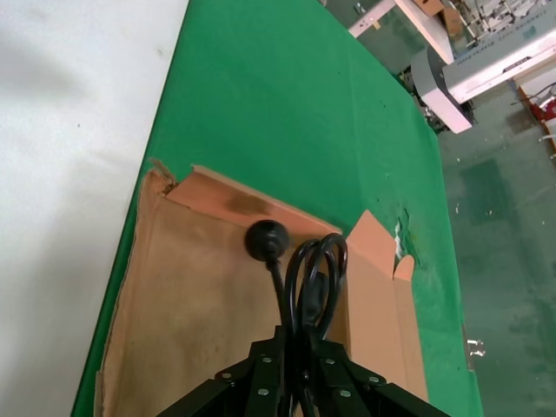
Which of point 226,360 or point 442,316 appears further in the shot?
point 442,316

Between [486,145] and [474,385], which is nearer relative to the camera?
[474,385]

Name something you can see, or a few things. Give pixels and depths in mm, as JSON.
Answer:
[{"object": "box floor", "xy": [192, 304], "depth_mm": 269}]

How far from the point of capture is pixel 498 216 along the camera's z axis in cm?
365.9

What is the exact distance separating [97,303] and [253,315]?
129 mm

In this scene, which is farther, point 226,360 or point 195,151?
point 195,151

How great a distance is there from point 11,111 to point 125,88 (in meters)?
0.092

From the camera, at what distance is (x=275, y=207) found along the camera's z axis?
0.297 metres

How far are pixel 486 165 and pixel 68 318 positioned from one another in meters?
4.605

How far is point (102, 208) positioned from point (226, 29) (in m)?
0.286

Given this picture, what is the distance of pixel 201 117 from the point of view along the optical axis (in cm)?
34.4

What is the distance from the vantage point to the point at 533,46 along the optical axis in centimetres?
225.7

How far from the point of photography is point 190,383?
249mm

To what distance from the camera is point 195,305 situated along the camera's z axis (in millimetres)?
271

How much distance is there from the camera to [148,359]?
0.234m

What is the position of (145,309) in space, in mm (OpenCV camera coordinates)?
(-96, 71, 243)

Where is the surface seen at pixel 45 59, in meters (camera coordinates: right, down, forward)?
(-0.181, -0.117, 0.260)

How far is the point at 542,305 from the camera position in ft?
12.151
